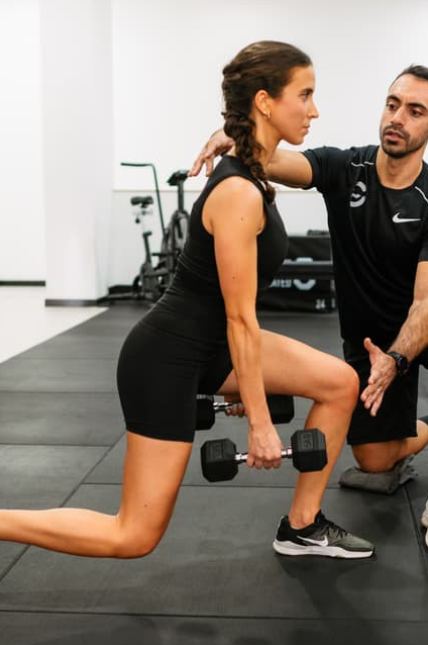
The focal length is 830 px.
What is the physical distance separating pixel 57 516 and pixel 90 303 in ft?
17.5

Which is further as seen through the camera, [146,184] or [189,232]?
[146,184]

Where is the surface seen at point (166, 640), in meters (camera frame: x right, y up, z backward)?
(-0.09, -0.62, -1.62)

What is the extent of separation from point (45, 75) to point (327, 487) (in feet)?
16.7

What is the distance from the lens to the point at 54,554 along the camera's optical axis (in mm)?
2042

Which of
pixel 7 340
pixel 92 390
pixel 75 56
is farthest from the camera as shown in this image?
pixel 75 56

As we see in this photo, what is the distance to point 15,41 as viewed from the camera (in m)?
8.14

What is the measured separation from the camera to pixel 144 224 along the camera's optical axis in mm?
7089

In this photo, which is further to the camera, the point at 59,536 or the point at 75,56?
the point at 75,56

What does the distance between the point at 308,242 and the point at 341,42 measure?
255cm

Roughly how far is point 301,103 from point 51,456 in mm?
1652

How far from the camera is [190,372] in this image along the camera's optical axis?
1.71 metres

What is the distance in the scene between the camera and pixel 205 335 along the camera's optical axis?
67.7 inches

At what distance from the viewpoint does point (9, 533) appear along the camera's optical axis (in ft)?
5.64

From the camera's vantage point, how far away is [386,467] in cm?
246

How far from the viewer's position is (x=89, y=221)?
22.4 ft

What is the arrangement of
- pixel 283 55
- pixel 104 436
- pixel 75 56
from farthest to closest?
pixel 75 56
pixel 104 436
pixel 283 55

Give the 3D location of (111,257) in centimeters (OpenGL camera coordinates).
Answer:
(-91, 58, -741)

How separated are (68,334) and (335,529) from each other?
149 inches

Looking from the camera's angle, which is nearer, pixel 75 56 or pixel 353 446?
pixel 353 446

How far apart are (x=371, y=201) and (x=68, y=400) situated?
1.90 meters

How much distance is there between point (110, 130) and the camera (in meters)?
7.23

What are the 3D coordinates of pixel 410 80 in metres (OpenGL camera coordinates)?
(0.54, 0.67, -2.26)
